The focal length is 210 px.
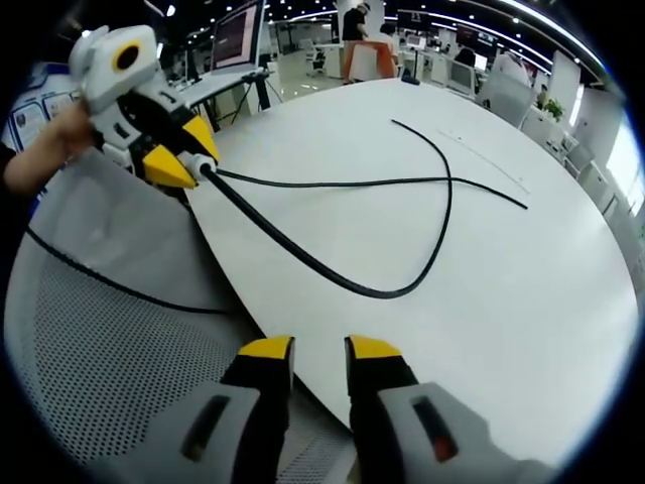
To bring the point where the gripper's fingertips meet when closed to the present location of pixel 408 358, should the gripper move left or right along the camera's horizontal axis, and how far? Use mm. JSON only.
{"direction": "right", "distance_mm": 82}

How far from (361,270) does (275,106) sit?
0.611m

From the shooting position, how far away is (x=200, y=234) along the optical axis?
30.1 centimetres

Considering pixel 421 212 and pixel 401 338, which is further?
pixel 421 212

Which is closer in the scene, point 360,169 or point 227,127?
point 360,169

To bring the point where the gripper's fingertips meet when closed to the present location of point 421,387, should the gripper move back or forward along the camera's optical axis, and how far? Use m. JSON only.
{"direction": "back", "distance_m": 0.071}

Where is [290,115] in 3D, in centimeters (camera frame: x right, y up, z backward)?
(-9.0, 35.8, -50.8)

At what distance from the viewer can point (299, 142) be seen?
1.344 feet

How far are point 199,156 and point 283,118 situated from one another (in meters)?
0.464

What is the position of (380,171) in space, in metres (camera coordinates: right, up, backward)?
(0.097, 0.124, -0.339)

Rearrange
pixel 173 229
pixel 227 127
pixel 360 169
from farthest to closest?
pixel 227 127
pixel 360 169
pixel 173 229

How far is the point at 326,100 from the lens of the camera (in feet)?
1.865

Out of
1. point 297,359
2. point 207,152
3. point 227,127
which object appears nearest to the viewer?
point 207,152

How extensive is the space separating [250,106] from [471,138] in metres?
1.956

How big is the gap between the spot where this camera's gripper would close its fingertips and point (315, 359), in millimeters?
83

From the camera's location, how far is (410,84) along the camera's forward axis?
0.739 meters

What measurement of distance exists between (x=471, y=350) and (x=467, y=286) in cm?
8.0

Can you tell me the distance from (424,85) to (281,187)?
101.0cm

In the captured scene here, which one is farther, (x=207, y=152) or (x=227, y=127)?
(x=227, y=127)

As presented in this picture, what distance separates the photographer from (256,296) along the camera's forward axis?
231 mm

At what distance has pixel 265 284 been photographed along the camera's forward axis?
0.239 meters

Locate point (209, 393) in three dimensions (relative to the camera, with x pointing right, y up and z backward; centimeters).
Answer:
(-3.8, -5.0, -5.0)

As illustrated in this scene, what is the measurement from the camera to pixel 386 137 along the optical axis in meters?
0.409

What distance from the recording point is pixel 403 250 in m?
0.252

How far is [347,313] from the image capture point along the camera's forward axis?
0.215m

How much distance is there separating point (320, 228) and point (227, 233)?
0.446 feet

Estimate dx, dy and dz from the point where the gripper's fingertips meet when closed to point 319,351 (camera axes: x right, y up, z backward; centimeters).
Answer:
(-0.7, -4.5, -6.9)
